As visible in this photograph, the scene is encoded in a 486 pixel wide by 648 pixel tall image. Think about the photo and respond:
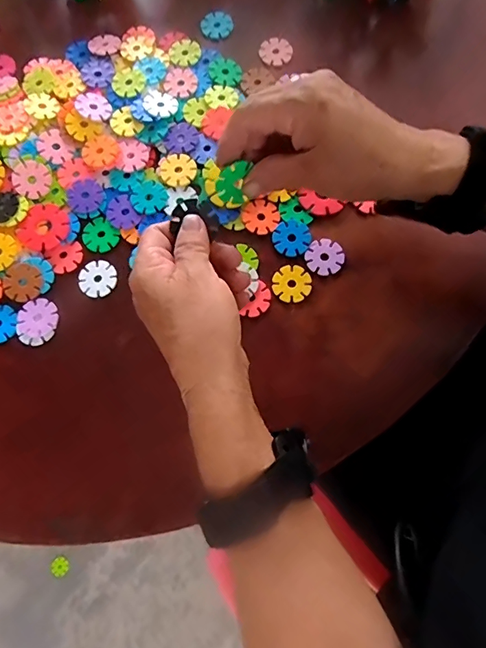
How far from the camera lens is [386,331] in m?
0.347

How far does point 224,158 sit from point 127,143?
0.157 metres

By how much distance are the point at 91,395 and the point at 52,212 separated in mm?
163

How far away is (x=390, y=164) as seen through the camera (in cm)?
25.0

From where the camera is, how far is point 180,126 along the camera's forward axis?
1.321 feet

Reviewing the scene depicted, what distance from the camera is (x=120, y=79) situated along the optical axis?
1.346 ft

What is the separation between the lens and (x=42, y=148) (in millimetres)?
392

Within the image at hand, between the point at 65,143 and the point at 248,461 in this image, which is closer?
the point at 248,461

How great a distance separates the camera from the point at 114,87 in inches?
16.12

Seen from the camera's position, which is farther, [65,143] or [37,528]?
[65,143]

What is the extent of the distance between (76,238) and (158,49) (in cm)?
20.4

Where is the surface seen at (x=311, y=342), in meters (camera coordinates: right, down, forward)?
(0.055, 0.014, 0.354)

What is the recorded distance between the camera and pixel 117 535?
321 mm

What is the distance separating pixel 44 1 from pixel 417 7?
37.9 centimetres

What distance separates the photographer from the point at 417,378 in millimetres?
328

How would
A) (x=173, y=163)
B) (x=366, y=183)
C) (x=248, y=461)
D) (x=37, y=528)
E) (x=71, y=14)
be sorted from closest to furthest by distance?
1. (x=248, y=461)
2. (x=366, y=183)
3. (x=37, y=528)
4. (x=173, y=163)
5. (x=71, y=14)

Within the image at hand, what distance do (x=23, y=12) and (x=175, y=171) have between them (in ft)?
0.822

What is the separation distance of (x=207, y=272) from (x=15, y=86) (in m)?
0.309

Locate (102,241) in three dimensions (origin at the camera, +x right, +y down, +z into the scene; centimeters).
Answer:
(-12.0, -7.0, 38.0)

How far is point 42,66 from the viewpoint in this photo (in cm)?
42.4

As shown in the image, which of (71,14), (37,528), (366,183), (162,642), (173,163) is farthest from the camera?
(162,642)

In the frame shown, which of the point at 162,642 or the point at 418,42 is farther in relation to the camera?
the point at 162,642

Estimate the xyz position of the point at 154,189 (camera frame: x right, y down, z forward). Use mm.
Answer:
(-76, -116, 386)
